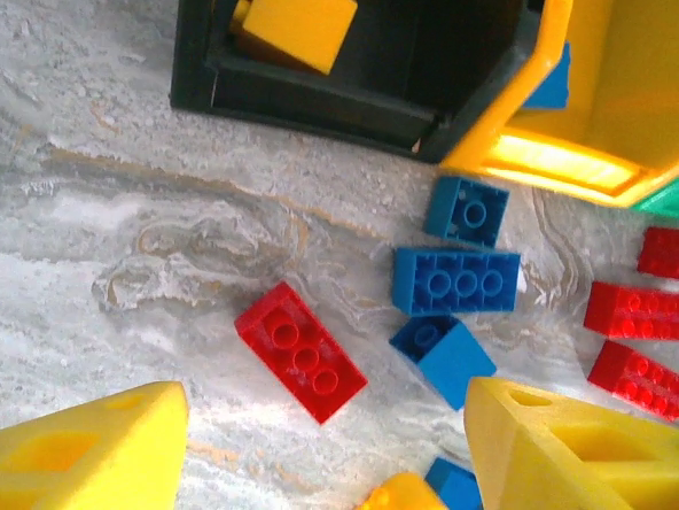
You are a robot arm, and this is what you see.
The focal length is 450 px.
Query: Measure the gap from the fingertips to the red brick at (301,352).
Options: 0.18 m | 0.08 m | 0.12 m
Result: 0.12 m
